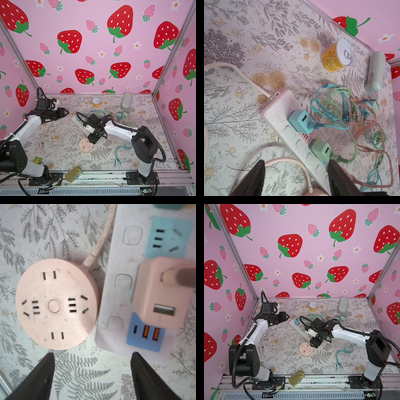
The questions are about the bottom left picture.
In the wrist view, how should the gripper be shifted to sit in line with the pink plug @ (x=162, y=295)? A rough figure will do.
Right by 2 inches, up by 2 inches

The distance from the gripper fingertips to the round socket @ (x=56, y=304) is what? A rough figure will do.
~3 inches

Give the distance from the end effector fingertips to the power strip @ (x=119, y=261). A rough figure will do.
~3 inches

